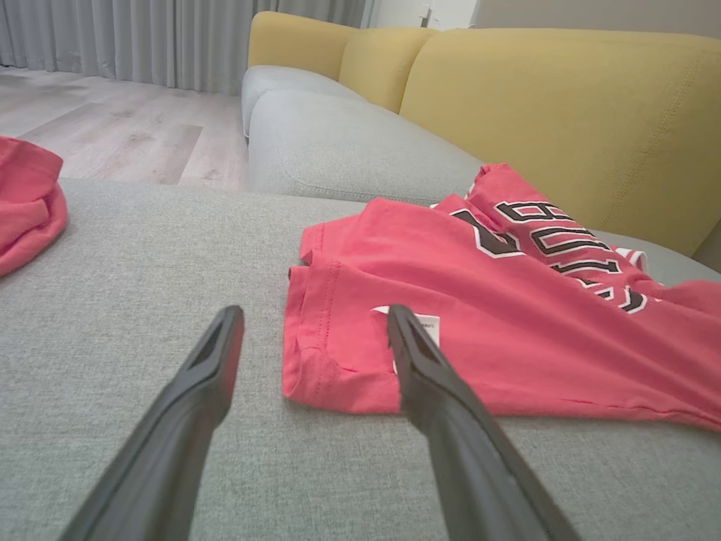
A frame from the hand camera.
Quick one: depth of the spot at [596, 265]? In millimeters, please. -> 298 mm
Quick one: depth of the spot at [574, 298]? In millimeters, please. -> 260 mm
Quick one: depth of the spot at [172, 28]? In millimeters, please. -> 2876 mm
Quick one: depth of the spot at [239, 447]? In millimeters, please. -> 147 mm
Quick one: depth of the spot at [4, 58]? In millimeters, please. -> 2608 mm
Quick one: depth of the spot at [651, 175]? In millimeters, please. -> 693 mm
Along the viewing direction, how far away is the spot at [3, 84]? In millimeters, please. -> 2079 mm
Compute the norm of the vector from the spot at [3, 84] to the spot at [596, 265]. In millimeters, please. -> 3300 mm
